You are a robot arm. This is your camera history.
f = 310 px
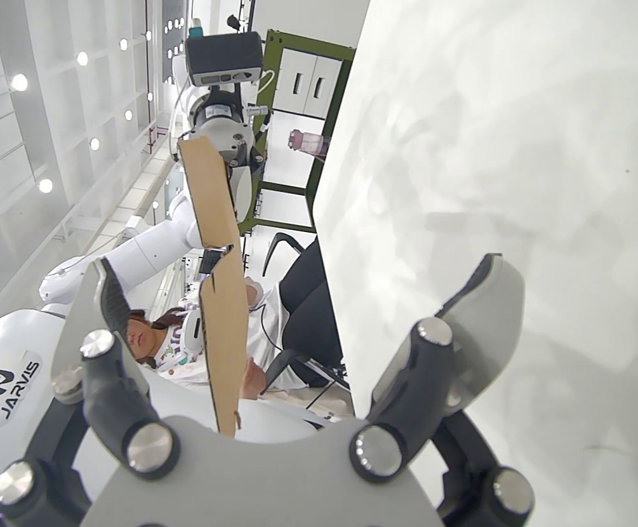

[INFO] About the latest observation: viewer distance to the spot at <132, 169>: 6.11 meters
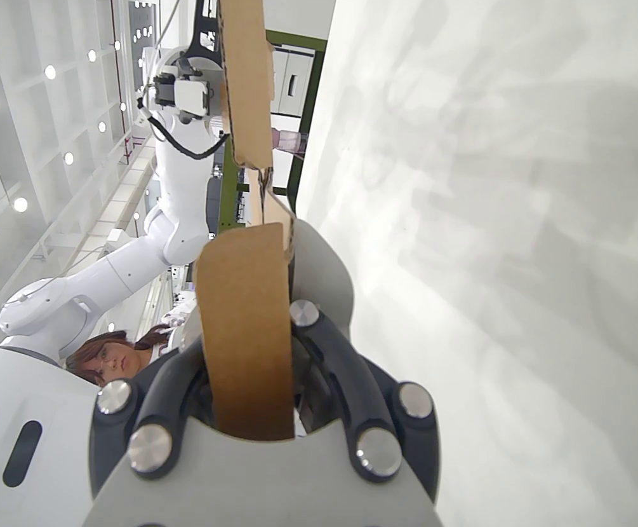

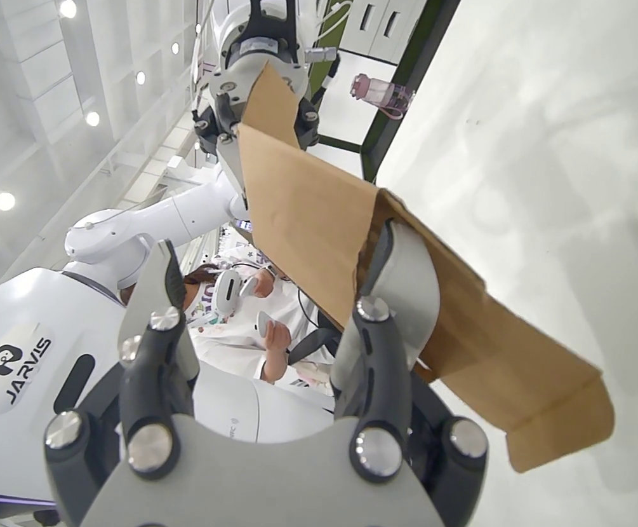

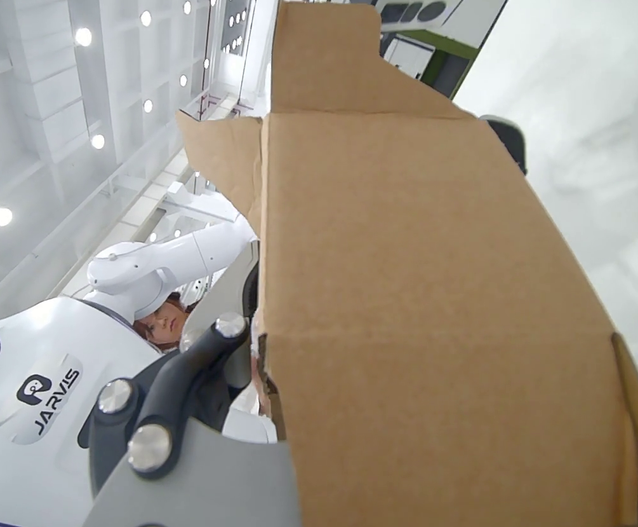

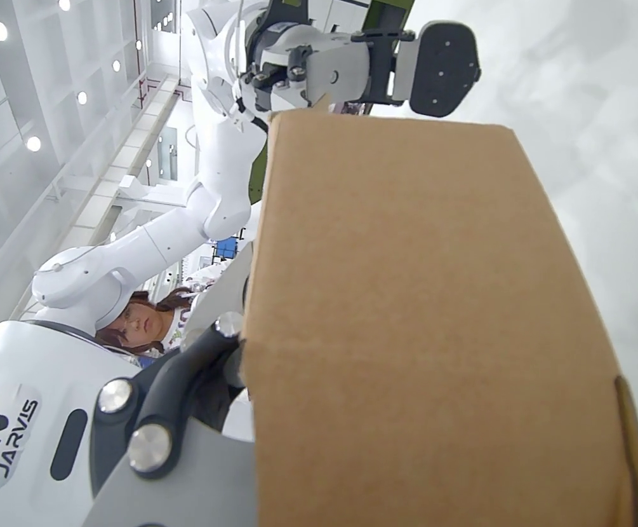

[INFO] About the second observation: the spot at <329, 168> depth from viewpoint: 0.51 meters
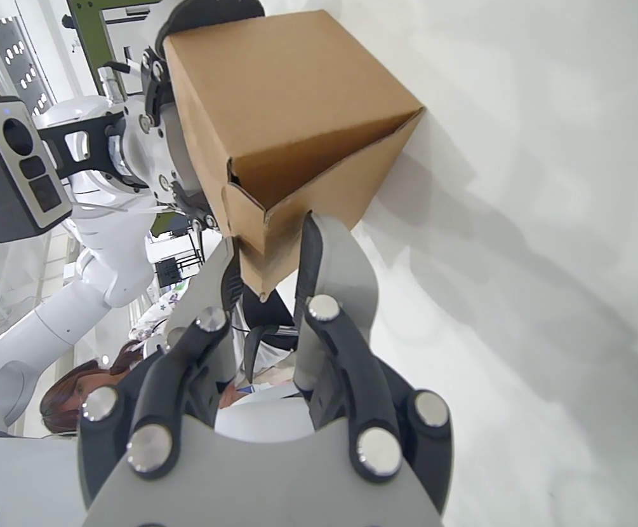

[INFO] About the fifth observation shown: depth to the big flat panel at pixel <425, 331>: 0.07 meters
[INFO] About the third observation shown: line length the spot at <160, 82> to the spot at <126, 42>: 1.18 meters
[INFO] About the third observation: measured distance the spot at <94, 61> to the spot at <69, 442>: 6.02 meters
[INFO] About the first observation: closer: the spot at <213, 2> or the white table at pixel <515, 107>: the white table at pixel <515, 107>
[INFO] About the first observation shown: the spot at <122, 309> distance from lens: 0.10 meters
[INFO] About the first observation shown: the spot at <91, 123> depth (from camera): 4.81 meters
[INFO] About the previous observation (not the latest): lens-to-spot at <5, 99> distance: 3.28 meters
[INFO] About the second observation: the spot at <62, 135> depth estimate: 4.53 meters
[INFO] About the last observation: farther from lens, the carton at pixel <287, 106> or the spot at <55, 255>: the spot at <55, 255>
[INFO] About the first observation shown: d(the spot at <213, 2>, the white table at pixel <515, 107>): 7.14 meters
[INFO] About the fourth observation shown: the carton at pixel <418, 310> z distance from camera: 0.07 meters
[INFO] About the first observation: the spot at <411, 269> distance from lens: 0.35 meters
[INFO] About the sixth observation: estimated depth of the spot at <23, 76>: 4.48 meters
